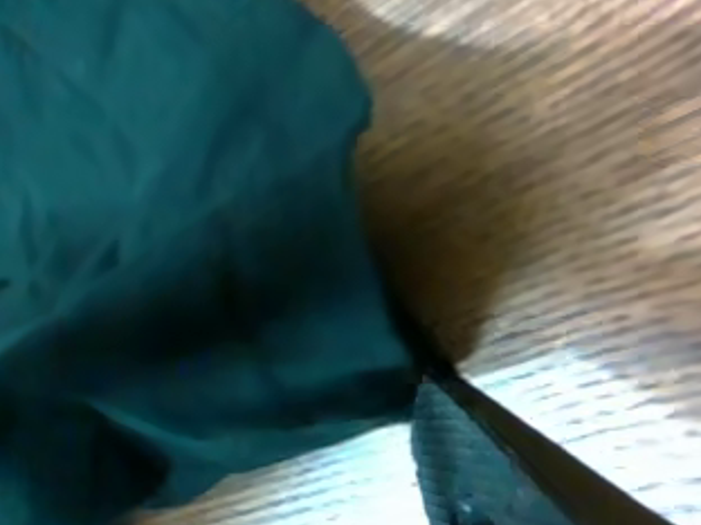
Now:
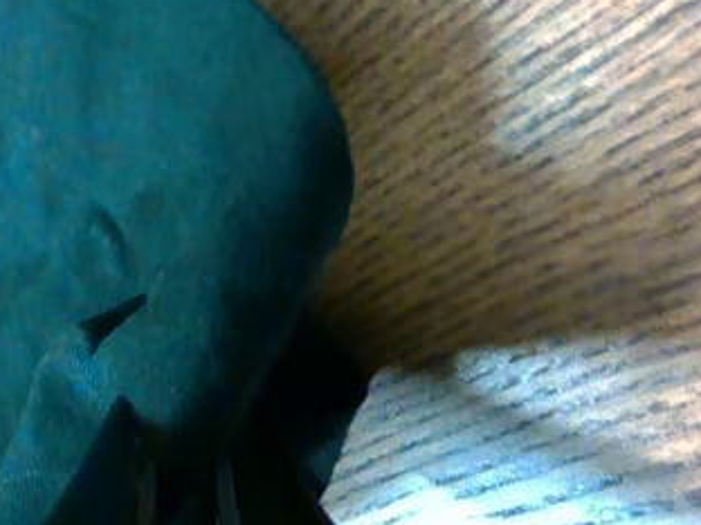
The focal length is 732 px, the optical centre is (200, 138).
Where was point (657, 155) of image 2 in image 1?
out of view
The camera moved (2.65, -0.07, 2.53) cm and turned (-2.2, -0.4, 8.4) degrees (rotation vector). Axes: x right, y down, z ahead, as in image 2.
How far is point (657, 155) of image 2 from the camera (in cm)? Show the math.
Same point in image 1: out of view, so can't triangulate
Depth by eye ≈ 7.1 cm
